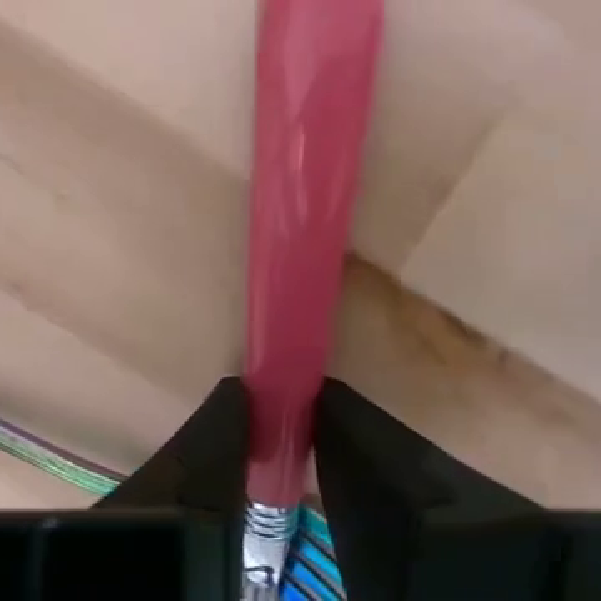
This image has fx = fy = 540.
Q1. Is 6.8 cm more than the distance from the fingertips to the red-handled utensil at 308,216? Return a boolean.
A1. True

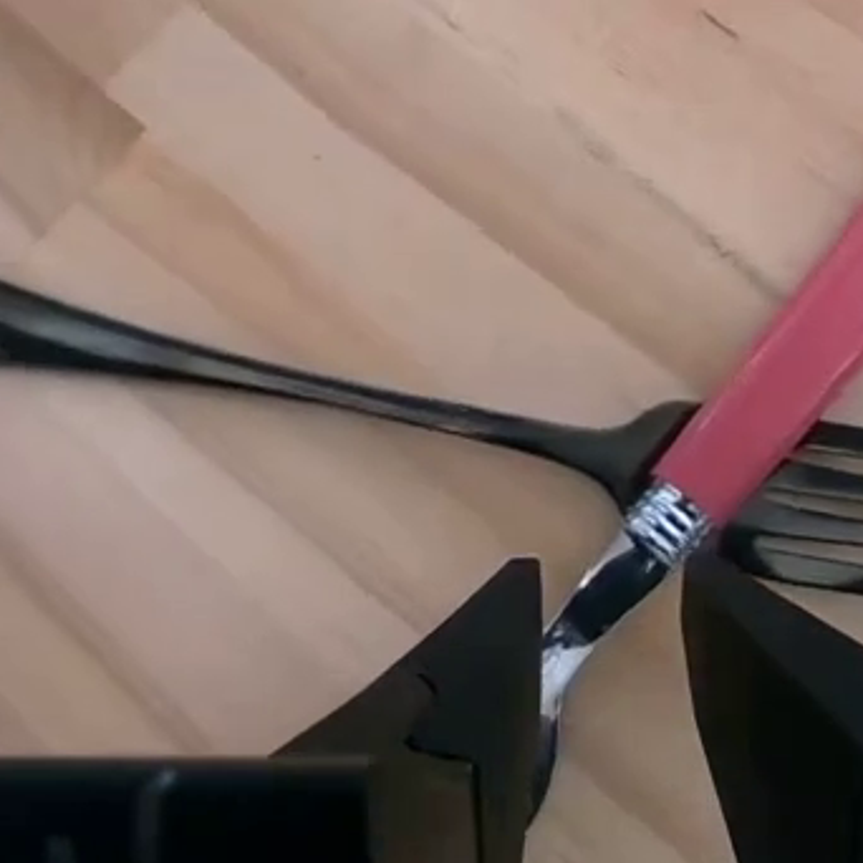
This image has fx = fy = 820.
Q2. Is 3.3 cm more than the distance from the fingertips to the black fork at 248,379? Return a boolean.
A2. False

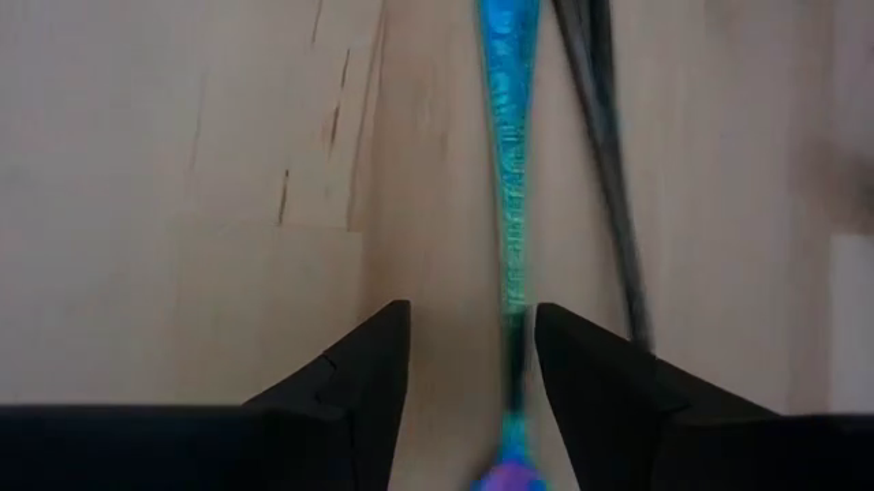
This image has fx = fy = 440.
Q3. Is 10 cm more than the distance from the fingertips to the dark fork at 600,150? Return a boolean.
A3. True

